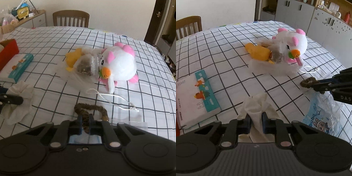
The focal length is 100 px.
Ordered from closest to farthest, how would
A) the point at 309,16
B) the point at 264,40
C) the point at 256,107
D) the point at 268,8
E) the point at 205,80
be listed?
1. the point at 256,107
2. the point at 205,80
3. the point at 264,40
4. the point at 309,16
5. the point at 268,8

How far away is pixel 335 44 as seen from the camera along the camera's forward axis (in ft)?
4.666

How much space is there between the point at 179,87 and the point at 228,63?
146 mm

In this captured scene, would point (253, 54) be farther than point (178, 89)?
Yes

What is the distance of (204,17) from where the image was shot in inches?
29.96

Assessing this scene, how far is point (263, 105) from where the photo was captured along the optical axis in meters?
0.154

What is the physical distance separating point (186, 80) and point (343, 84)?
31.1cm

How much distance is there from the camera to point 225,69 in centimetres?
24.1

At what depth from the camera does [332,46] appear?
1.503 meters

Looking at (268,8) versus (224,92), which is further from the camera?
(268,8)

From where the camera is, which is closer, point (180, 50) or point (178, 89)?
point (178, 89)

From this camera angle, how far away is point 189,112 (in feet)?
0.454

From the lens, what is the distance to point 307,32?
180.6cm

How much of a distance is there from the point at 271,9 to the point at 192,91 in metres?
3.059

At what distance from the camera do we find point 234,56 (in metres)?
0.278

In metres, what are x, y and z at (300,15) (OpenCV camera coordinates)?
(0.814, -1.570, 1.678)

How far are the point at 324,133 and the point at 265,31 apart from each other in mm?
466

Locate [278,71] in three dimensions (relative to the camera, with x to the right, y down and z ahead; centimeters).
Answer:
(3.8, -4.3, 26.0)

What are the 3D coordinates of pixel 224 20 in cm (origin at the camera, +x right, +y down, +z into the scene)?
(-45.3, -80.8, 93.7)

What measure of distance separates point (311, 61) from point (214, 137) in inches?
14.07

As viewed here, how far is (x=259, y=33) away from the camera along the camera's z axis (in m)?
0.402

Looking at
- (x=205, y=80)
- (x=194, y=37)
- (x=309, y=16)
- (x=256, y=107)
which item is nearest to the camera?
(x=256, y=107)

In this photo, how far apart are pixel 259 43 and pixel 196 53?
214mm
